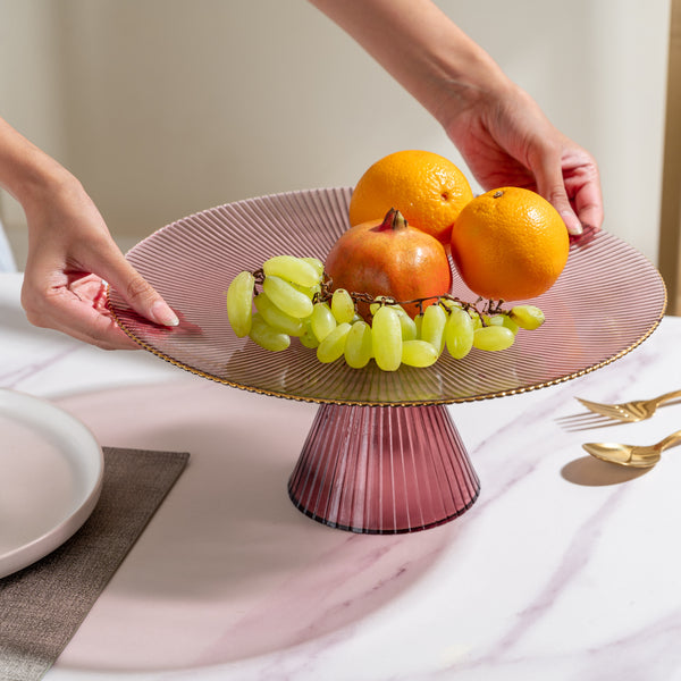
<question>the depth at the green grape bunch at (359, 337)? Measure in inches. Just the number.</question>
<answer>28.9</answer>
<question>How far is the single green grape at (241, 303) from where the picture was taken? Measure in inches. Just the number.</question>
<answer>30.0</answer>
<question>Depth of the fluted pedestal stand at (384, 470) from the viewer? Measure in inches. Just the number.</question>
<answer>32.2</answer>
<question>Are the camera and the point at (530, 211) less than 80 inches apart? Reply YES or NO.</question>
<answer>YES</answer>
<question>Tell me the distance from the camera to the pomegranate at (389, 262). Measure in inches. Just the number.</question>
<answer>30.5</answer>
